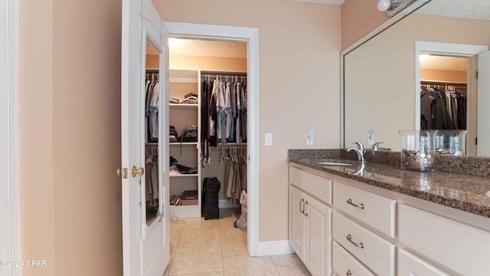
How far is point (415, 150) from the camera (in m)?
1.302
